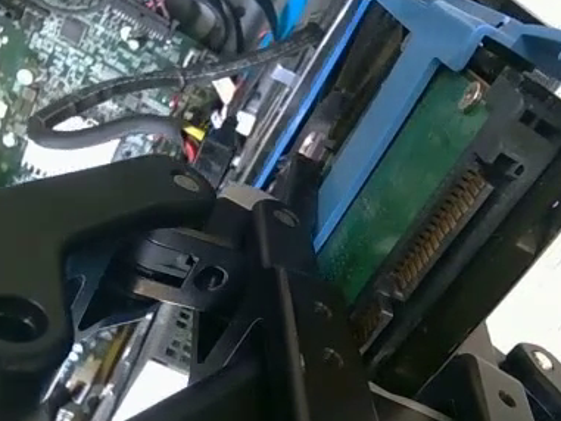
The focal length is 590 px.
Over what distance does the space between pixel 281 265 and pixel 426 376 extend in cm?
3.7

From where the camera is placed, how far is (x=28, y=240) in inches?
3.24

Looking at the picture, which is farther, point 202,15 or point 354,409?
point 202,15

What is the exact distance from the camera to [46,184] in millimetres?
94

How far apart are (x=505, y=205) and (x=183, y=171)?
0.061 m

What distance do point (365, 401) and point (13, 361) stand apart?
44 millimetres

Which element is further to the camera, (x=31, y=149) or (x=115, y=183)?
(x=31, y=149)

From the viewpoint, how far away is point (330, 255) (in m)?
0.130

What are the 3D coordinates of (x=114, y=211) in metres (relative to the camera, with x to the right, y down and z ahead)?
(-0.027, 0.000, 0.096)

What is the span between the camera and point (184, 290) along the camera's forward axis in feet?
0.358

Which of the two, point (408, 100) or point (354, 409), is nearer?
point (354, 409)

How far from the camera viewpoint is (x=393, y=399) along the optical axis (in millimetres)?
95

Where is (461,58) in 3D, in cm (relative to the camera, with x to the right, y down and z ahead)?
(3.5, -2.9, 11.2)

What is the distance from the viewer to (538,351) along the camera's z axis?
0.119m

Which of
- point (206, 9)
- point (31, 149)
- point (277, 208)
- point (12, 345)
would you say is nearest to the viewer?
point (12, 345)

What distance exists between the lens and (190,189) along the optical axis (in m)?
0.112

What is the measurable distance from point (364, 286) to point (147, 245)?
0.136ft

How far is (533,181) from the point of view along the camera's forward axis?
0.094 meters

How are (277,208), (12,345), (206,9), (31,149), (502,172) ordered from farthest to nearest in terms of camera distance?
1. (31,149)
2. (206,9)
3. (277,208)
4. (502,172)
5. (12,345)

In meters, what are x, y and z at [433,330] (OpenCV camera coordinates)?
(0.029, 0.023, 0.108)

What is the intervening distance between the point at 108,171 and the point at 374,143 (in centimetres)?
5.8

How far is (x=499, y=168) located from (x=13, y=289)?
75mm

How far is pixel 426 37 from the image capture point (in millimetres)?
128
